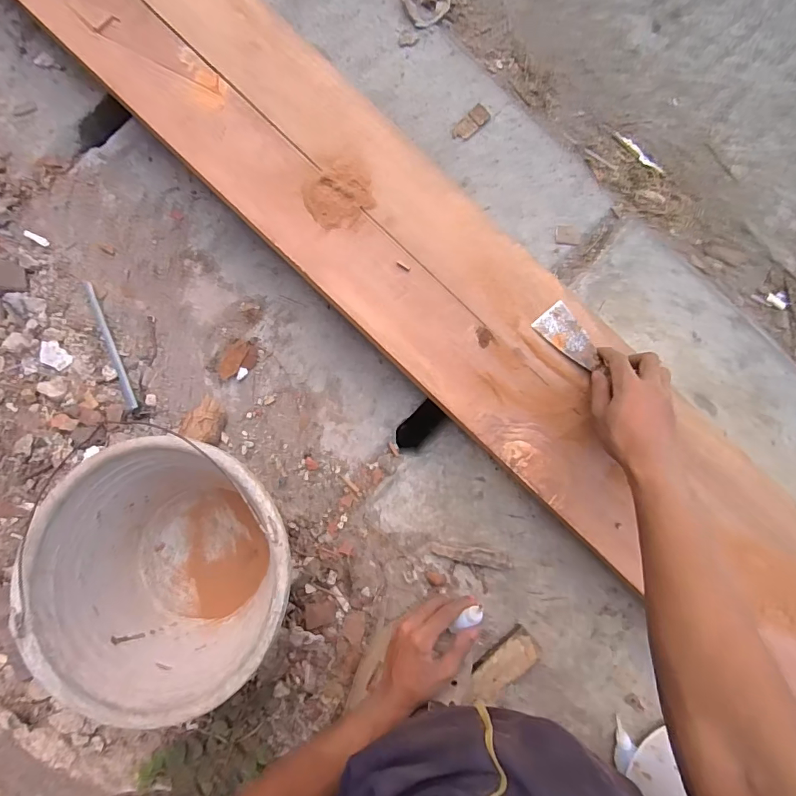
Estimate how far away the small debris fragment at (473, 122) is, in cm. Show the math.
Opposite edges: (454, 138), (487, 109)
Physical span ≈ 6.2 cm
Span in pixels = √((487 − 454)² + (138 − 109)²) = 44 px
Focal length ≈ 440 px
Depth = focal length × physical span ÷ span in pixels = 440 × 6.2 ÷ 44 = 62.0 cm
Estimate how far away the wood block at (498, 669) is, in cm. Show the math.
Opposite edges: (466, 700), (533, 638)
Physical span ≈ 11.9 cm
Span in pixels = √((533 − 466)² + (700 − 638)²) = 91 px
Depth = focal length × physical span ÷ span in pixels = 440 × 11.9 ÷ 91 = 57.5 cm
